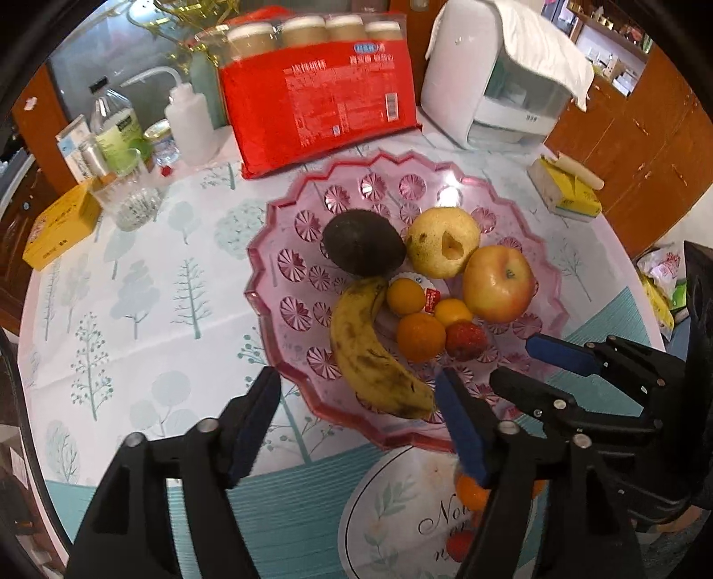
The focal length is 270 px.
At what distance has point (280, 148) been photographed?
283 mm

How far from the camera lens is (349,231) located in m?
0.212

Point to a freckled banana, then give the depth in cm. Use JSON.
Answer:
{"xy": [370, 356], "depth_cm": 17.1}

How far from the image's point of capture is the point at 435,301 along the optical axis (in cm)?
26.1

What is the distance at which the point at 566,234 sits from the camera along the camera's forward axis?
0.342 meters

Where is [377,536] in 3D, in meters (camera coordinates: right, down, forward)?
(0.019, 0.200, 0.170)

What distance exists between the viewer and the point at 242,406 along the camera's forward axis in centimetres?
8.5

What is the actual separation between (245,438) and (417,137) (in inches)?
18.51

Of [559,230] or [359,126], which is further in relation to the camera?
[559,230]

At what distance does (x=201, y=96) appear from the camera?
248 millimetres

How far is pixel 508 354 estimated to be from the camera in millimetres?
209

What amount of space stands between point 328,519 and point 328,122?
16.64 inches

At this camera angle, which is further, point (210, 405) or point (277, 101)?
point (277, 101)

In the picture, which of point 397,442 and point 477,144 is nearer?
point 397,442

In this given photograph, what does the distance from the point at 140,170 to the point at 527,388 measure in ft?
1.420

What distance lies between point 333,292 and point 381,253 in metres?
0.055

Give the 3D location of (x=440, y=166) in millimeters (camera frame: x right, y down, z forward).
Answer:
(92, -146, 260)

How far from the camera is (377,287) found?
0.231 metres

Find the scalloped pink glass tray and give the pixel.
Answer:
(285, 249)
